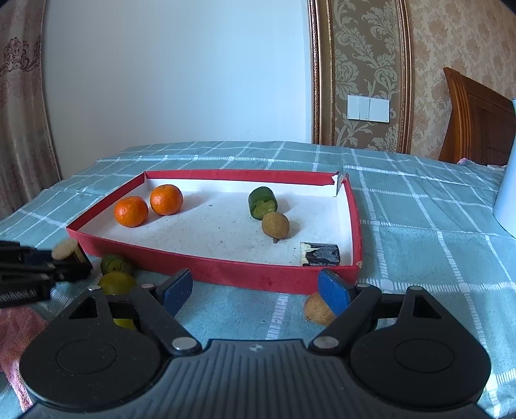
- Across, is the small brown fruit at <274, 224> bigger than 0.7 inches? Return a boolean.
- True
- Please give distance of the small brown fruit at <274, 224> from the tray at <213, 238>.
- Roughly 2.7 inches
